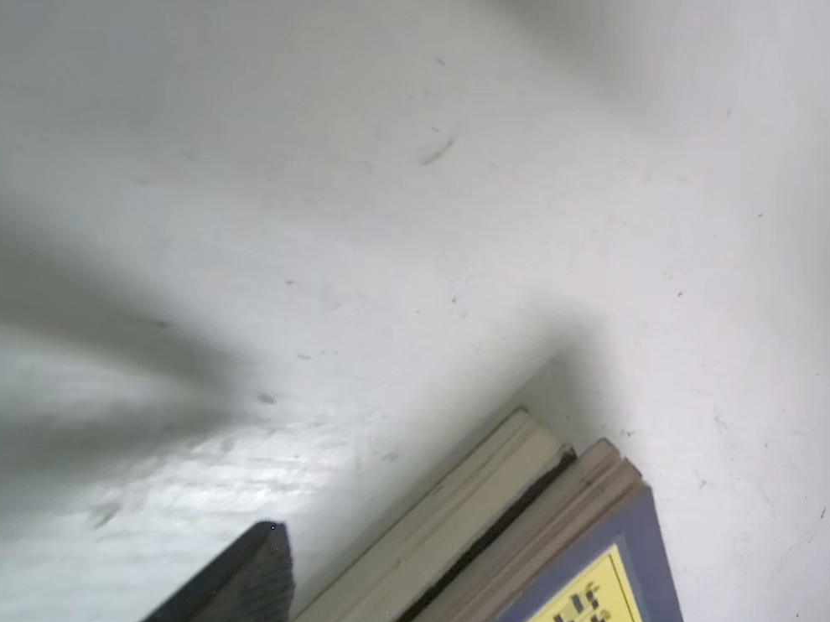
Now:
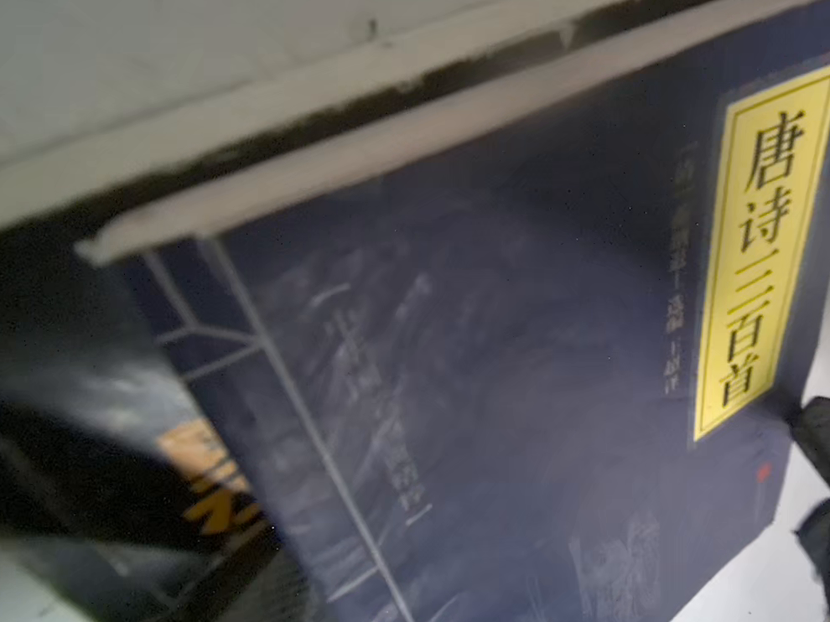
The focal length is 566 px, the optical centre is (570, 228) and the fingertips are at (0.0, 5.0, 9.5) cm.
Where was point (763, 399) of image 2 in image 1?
out of view
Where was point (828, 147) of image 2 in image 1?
[630, 576]
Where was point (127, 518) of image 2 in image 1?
out of view
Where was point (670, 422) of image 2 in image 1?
out of view
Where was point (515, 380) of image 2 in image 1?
out of view
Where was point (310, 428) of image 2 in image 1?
out of view
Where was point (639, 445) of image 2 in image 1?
out of view
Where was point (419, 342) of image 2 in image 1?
out of view
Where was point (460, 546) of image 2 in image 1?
out of view
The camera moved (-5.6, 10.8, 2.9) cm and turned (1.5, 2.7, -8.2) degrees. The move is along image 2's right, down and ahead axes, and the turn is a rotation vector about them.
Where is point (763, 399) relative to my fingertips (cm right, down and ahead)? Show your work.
Same point in image 1: out of view, so can't triangulate
Estimated depth ≈ 16.2 cm
Right of the camera ≈ 5.5 cm
Down from the camera ≈ 4.6 cm
From the fingertips = (right, down, depth) − fingertips = (5.5, 4.6, 16.2) − (0.0, 5.0, 9.5) = (5.5, -0.4, 6.7) cm
Would closing now pinch that exact spot? no
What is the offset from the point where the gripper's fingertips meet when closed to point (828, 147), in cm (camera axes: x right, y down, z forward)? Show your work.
Same point in image 1: (630, 576)
Lens distortion: small
With the camera's turn undone = (630, 576) rotated by (-1.5, -2.7, 8.2) degrees = (552, 599)
Parallax in y = 599 − 147 = 452 px
Pixels from centre = 599 − 228 = 371 px
Depth = (focal length × move down − pixels from centre × move ahead) / parallax = (566 × 10.8 − 371 × 2.9) / 452 = (6112.8 − 1075.9) / 452 = 5036.9 / 452 = 11.1 cm
Right of the camera = (x − centre x) × depth / focal length = (828 − 570) × 11.1 / 566 = 5.1 cm
Down from the camera = (y − centre y) × depth / focal length = (147 − 228) × 11.1 / 566 = -1.6 cm
From the fingertips = (right, down, depth) − fingertips = (5.1, -1.6, 11.1) − (0.0, 5.0, 9.5) = (5.1, -6.6, 1.6) cm
Would closing now pinch that exact spot? no
